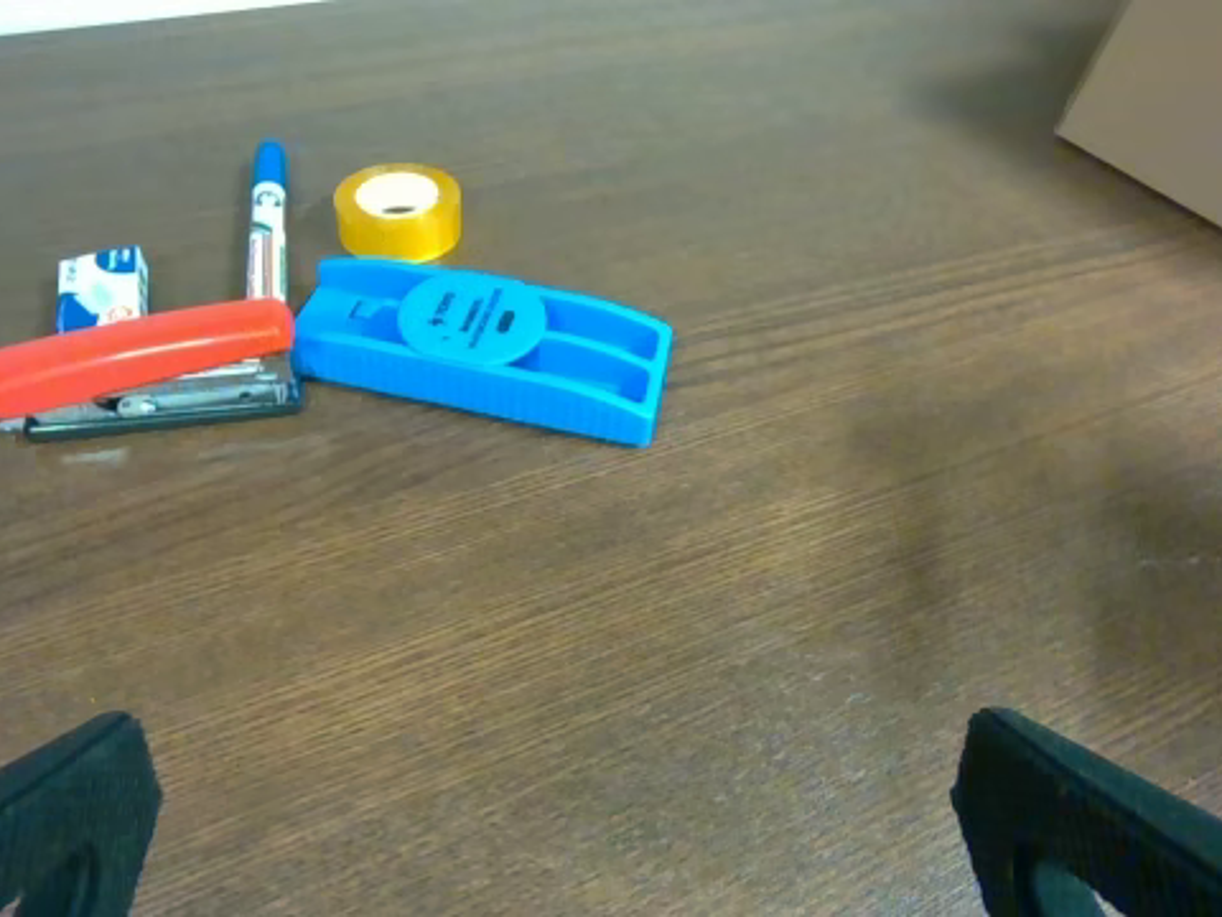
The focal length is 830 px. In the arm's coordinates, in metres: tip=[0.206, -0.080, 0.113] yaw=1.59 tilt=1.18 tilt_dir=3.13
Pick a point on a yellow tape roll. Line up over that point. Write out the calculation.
Yellow tape roll: pixel (398, 210)
Spot straight below the gripper: below the image
Error right in the image ~ -0.067 m
Error up in the image ~ 0.279 m
Image right, in the arm's axes = (cos(yaw), sin(yaw)) = (cos(1.59), sin(1.59)) = (-0.019, 1.000)
Image up, in the arm's axes = (-sin(yaw), cos(yaw)) = (-1.000, -0.019)
Move = error right * image right + error up * image up = -0.067 * (-0.019, 1.000) + 0.279 * (-1.000, -0.019) = (-0.278, -0.072) m
Goal = tip + move = (0.206, -0.080) + (-0.278, -0.072) = (-0.072, -0.152) m
Length of the move = sqrt((-0.278)**2 + (-0.072)**2) = 0.287 m
Already lined up (within 0.02 m)? 0.287 >= 0.02, so no
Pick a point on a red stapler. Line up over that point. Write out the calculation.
Red stapler: pixel (133, 365)
Spot straight below the gripper: below the image
Error right in the image ~ -0.135 m
Error up in the image ~ 0.164 m
Image right, in the arm's axes = (cos(yaw), sin(yaw)) = (cos(1.59), sin(1.59)) = (-0.019, 1.000)
Image up, in the arm's axes = (-sin(yaw), cos(yaw)) = (-1.000, -0.019)
Move = error right * image right + error up * image up = -0.135 * (-0.019, 1.000) + 0.164 * (-1.000, -0.019) = (-0.161, -0.138) m
Goal = tip + move = (0.206, -0.080) + (-0.161, -0.138) = (0.045, -0.218) m
Length of the move = sqrt((-0.161)**2 + (-0.138)**2) = 0.212 m
Already lined up (within 0.02 m)? 0.212 >= 0.02, so no
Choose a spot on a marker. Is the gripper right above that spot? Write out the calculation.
Marker: pixel (268, 217)
Spot straight below the gripper: below the image
Error right in the image ~ -0.122 m
Error up in the image ~ 0.274 m
Image right, in the arm's axes = (cos(yaw), sin(yaw)) = (cos(1.59), sin(1.59)) = (-0.019, 1.000)
Image up, in the arm's axes = (-sin(yaw), cos(yaw)) = (-1.000, -0.019)
Move = error right * image right + error up * image up = -0.122 * (-0.019, 1.000) + 0.274 * (-1.000, -0.019) = (-0.272, -0.127) m
Goal = tip + move = (0.206, -0.080) + (-0.272, -0.127) = (-0.066, -0.207) m
Length of the move = sqrt((-0.272)**2 + (-0.127)**2) = 0.300 m
Lined up (within 0.02 m)? 0.300 >= 0.02, so no
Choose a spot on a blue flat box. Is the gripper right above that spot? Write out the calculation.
Blue flat box: pixel (484, 350)
Spot straight below the gripper: below the image
Error right in the image ~ -0.022 m
Error up in the image ~ 0.183 m
Image right, in the arm's axes = (cos(yaw), sin(yaw)) = (cos(1.59), sin(1.59)) = (-0.019, 1.000)
Image up, in the arm's axes = (-sin(yaw), cos(yaw)) = (-1.000, -0.019)
Move = error right * image right + error up * image up = -0.022 * (-0.019, 1.000) + 0.183 * (-1.000, -0.019) = (-0.183, -0.025) m
Goal = tip + move = (0.206, -0.080) + (-0.183, -0.025) = (0.023, -0.105) m
Length of the move = sqrt((-0.183)**2 + (-0.025)**2) = 0.185 m
Lined up (within 0.02 m)? 0.185 >= 0.02, so no
